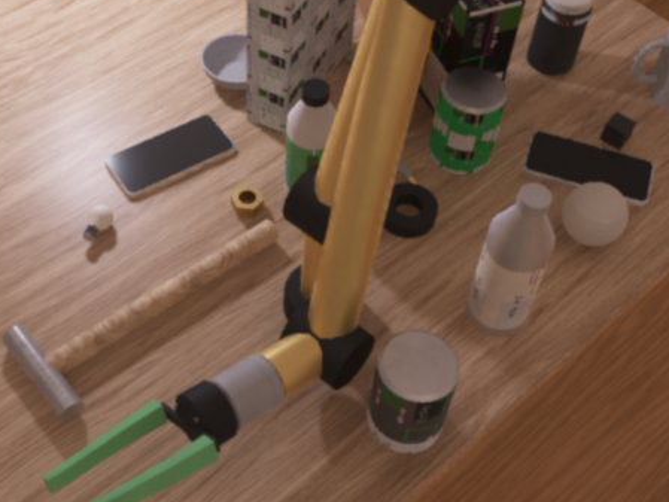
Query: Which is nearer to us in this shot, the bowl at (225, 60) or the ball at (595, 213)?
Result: The ball.
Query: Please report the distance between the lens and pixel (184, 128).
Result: 1203 mm.
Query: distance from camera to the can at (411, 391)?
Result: 896 mm.
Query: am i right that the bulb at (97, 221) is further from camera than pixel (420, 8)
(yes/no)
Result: Yes.
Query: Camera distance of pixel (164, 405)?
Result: 923 mm.
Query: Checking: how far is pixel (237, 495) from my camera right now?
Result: 944 mm.
